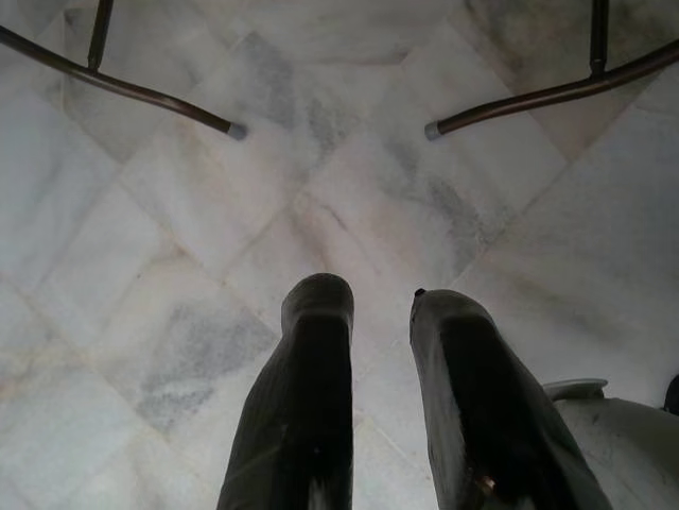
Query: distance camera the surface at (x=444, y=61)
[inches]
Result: 27.6 inches.
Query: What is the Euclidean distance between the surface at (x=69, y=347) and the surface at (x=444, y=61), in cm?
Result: 79.5 centimeters.
